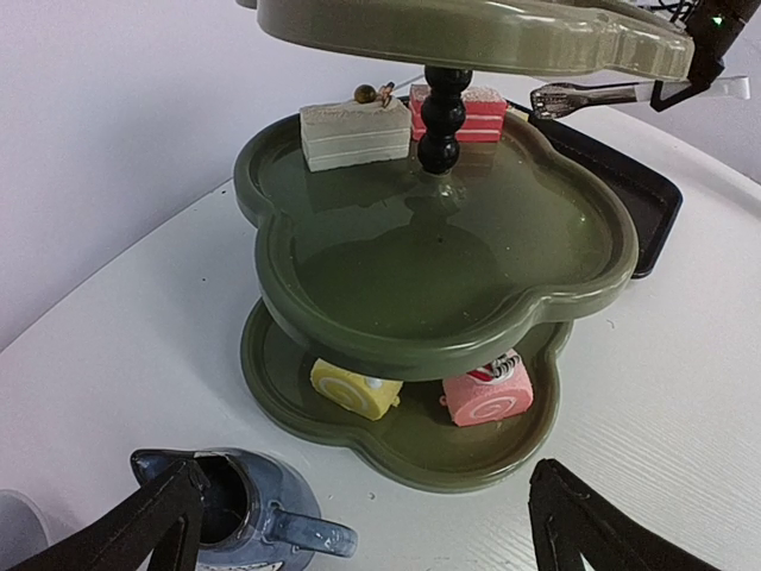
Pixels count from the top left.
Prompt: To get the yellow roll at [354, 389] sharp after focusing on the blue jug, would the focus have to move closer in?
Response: no

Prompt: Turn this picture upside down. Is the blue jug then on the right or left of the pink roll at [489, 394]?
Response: right

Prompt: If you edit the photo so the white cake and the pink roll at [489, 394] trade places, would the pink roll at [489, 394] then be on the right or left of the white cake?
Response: left

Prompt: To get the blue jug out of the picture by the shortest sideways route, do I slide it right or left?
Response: left

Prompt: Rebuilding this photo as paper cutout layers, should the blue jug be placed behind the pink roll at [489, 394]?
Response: no

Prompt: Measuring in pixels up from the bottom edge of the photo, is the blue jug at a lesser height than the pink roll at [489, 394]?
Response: yes

